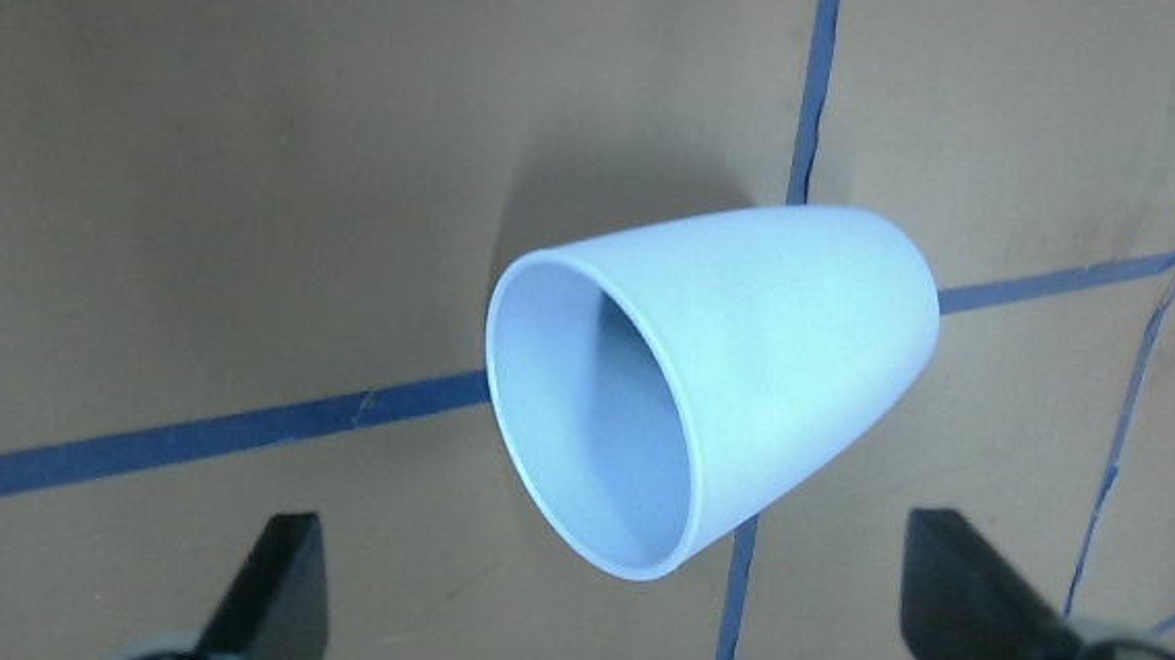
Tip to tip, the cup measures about 12 centimetres.
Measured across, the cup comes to 7 centimetres.
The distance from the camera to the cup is 20 centimetres.
